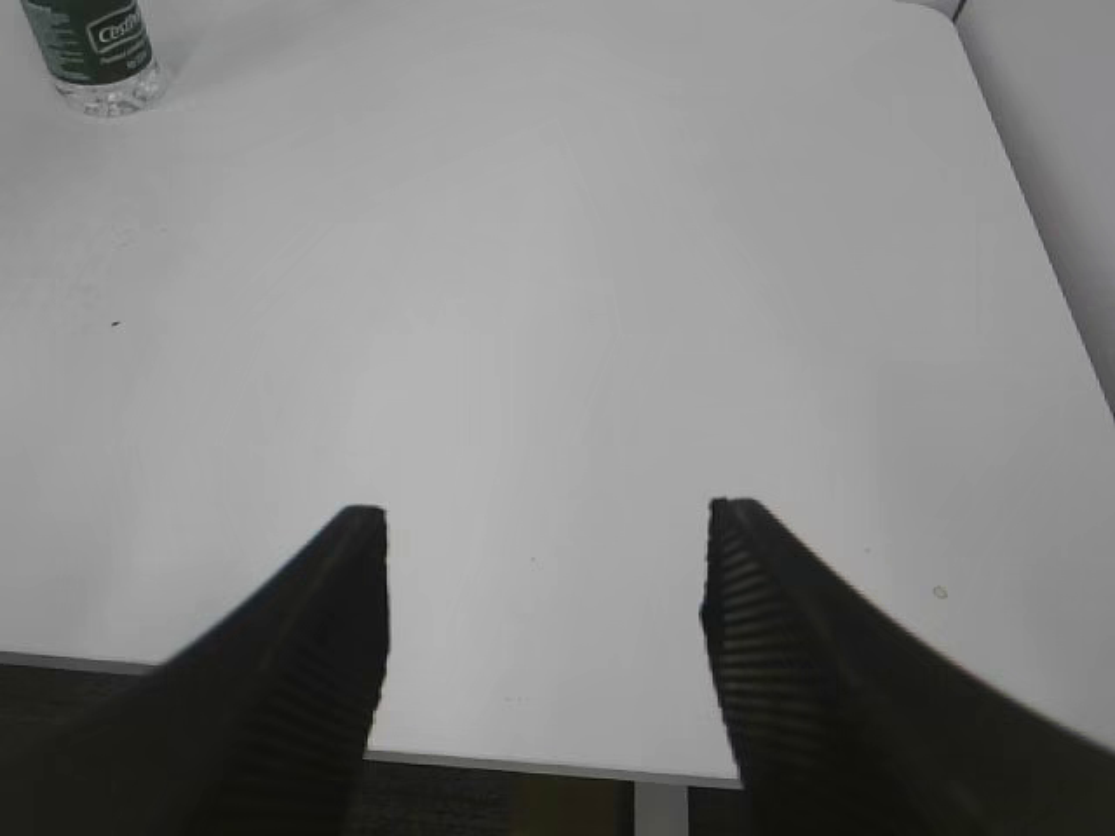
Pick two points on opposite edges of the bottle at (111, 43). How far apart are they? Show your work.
Physical size ≈ 5.6 cm
Opposite edges: (48, 68), (146, 30)
Size in pixels = sqrt((146 - 48)^2 + (68 - 30)^2) = 105 px
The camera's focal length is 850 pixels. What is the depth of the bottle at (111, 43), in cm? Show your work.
Distance = focal length * physical size / size in pixels = 850 * 5.6 / 105 = 45.3 cm
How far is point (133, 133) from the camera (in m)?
0.496
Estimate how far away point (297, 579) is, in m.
0.095
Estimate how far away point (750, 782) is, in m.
0.105
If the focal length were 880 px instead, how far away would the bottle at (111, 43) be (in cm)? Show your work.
Distance = focal length * physical size / size in pixels = 880 * 5.6 / 105 = 46.9 cm
